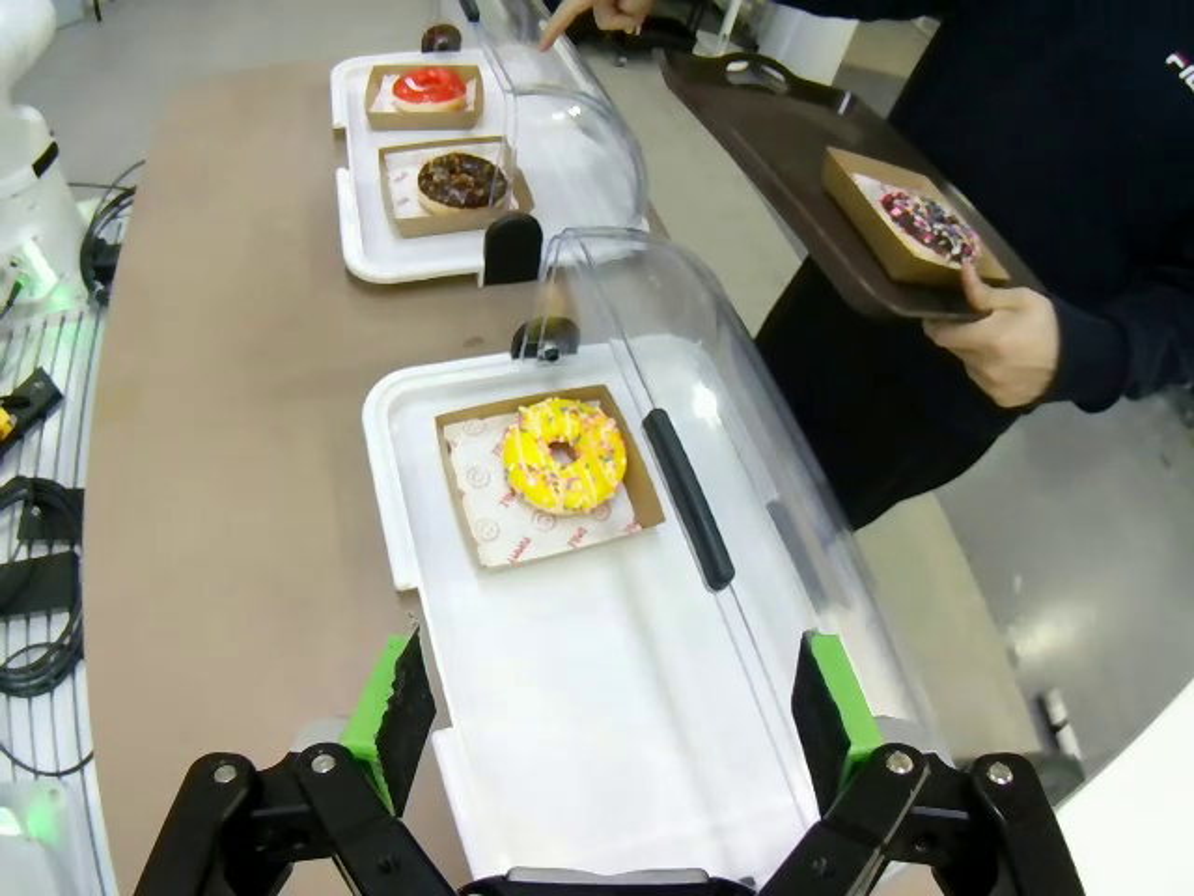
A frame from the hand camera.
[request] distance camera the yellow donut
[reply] 49.1 centimetres
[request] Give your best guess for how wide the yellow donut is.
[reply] 9.3 centimetres
